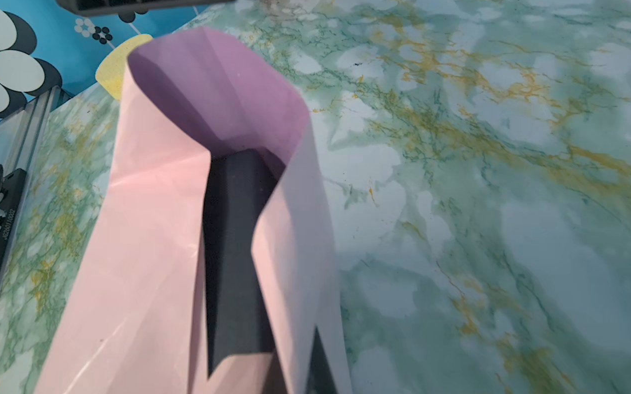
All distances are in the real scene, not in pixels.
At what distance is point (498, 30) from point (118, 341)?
0.350m

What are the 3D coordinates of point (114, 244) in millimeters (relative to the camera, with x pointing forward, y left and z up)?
(114, 71, -15)

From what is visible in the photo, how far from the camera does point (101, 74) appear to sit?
458 millimetres

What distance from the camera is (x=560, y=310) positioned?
0.650ft

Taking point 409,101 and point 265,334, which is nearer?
point 265,334

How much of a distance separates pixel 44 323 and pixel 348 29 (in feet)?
1.367

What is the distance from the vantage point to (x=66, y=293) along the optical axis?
0.316 m

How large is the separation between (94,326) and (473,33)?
1.136 feet

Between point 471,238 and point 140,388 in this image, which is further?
point 471,238

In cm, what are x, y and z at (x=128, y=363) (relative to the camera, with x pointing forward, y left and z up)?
(9.8, 5.4, -4.4)

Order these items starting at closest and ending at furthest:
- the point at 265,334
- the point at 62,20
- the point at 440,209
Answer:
1. the point at 265,334
2. the point at 440,209
3. the point at 62,20

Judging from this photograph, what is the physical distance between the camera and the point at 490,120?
26.2 cm

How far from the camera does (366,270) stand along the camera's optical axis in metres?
0.238

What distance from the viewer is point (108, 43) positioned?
56.1cm

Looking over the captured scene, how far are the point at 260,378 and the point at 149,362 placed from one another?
4.0 cm

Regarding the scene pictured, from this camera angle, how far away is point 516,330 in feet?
0.656

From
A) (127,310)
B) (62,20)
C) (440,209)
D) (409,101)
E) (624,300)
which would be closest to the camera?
(127,310)

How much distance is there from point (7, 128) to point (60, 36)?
188 millimetres

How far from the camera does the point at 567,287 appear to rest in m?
0.202

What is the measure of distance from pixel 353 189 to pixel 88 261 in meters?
0.191

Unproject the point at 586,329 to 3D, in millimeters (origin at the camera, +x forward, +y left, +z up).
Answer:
(192, -135, -61)

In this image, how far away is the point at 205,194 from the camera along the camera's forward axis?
0.114 m
